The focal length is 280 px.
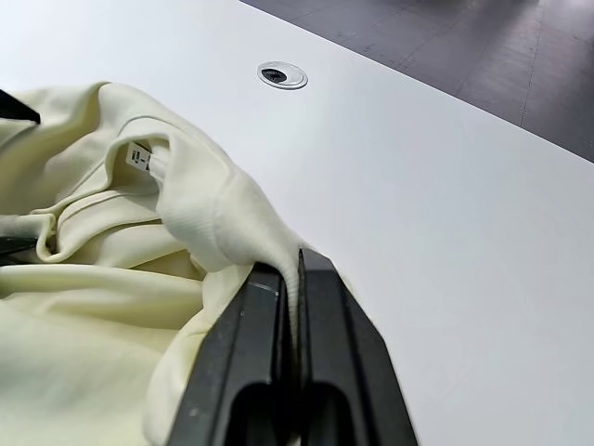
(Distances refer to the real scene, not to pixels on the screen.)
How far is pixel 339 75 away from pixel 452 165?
0.582 feet

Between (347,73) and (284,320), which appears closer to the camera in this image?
(284,320)

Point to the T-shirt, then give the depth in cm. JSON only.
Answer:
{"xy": [223, 223], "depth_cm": 8.3}

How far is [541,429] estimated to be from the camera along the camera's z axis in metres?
0.151

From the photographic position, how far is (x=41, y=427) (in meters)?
0.102

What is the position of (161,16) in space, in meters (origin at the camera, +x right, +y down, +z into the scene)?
(-0.172, -0.282, 0.355)

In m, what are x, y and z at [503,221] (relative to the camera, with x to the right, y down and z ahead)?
(0.180, -0.015, 0.245)

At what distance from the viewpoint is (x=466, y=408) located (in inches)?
5.94

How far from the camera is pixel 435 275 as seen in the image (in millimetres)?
199

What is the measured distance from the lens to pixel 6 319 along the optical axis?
0.364 ft

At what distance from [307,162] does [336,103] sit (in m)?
0.110

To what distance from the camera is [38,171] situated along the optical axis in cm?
15.4

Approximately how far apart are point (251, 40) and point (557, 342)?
43.3cm

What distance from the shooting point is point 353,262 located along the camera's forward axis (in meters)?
0.193

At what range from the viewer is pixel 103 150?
15.3 centimetres

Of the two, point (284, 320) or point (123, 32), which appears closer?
point (284, 320)

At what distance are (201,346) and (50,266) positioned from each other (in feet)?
0.361

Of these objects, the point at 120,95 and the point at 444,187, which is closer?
the point at 120,95
